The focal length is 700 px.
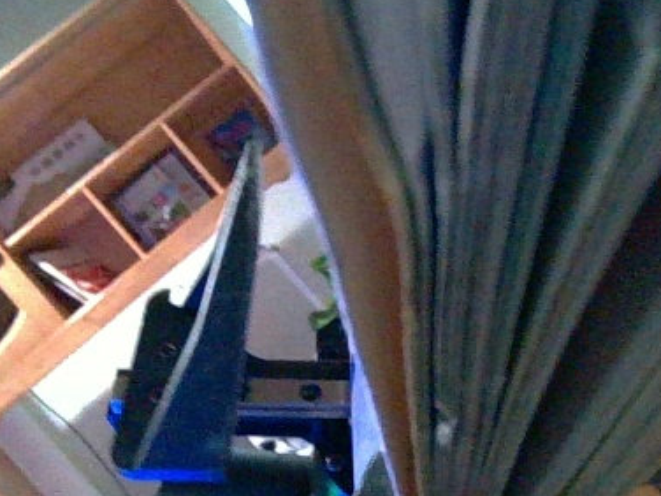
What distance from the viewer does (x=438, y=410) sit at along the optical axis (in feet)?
0.209

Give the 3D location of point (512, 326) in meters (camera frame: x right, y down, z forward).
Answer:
(0.016, 0.007, 0.062)

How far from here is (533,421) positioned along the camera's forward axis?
6.6 cm

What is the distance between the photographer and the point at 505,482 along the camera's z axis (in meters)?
0.065

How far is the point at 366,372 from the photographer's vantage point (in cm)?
6.6

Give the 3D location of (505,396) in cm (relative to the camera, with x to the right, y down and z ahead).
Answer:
(1.6, 1.4, 6.3)

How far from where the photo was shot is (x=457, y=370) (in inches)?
2.47

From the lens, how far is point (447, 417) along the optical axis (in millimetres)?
64

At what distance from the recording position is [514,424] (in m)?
0.064

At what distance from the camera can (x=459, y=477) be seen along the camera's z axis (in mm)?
65

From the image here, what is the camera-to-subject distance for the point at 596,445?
65 millimetres
